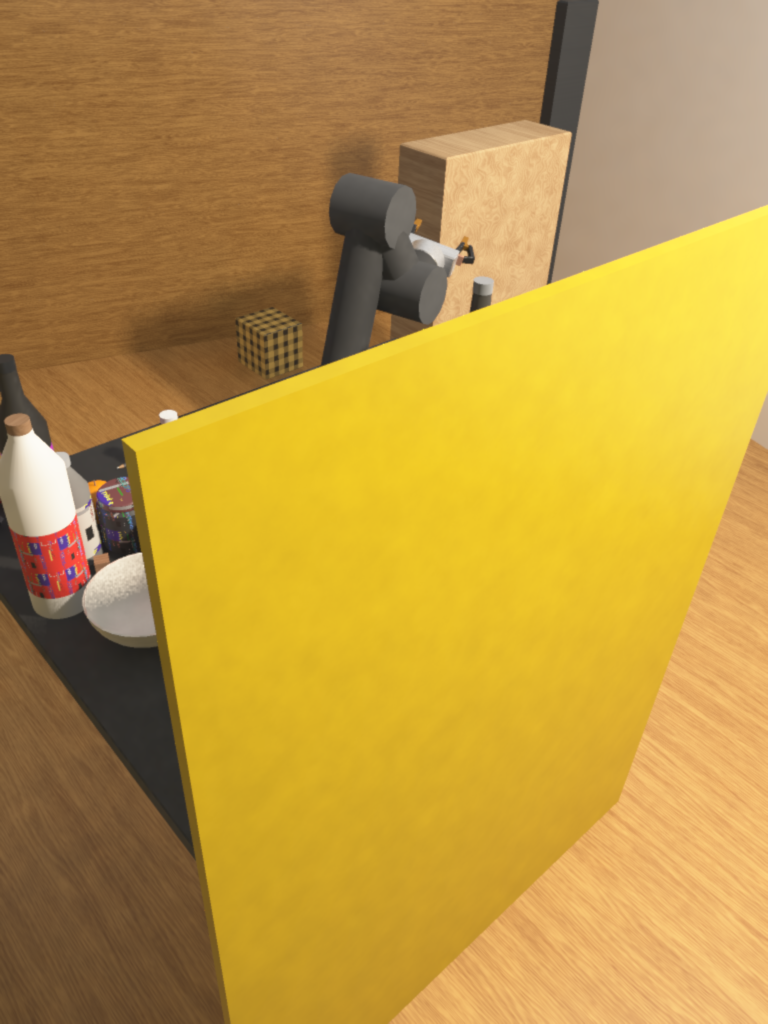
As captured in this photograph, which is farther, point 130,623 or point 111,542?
point 111,542

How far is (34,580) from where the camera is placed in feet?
3.85

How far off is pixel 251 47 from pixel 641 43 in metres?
1.62

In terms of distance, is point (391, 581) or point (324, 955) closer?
point (391, 581)

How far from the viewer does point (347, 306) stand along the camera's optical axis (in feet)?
4.44

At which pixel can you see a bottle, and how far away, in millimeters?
[42,522], 1112 millimeters

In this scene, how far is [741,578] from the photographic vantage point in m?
2.75

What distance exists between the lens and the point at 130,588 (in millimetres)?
1244

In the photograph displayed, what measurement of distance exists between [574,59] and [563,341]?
1739mm

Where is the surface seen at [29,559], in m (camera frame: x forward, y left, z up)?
(1.149, 0.489, -0.065)

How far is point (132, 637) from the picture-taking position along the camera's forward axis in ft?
3.65

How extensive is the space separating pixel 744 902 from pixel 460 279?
1.61 metres

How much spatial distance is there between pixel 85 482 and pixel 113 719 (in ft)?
1.23

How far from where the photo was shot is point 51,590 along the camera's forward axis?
1182mm

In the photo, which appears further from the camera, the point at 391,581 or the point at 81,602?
the point at 81,602

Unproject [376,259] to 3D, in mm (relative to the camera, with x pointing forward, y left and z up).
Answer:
(1330, 12, 403)

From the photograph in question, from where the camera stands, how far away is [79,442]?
10.593 feet

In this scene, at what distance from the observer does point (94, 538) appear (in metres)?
1.30
